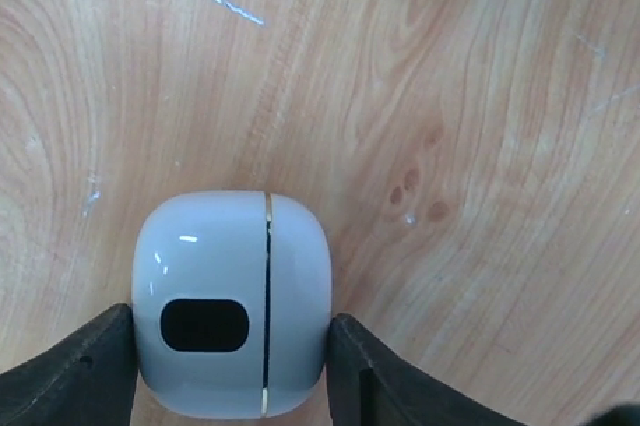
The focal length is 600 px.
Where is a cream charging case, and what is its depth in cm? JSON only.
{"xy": [232, 289], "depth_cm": 12.9}
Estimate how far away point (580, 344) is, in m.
0.161
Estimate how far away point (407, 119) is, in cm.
14.3
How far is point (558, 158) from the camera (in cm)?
14.8
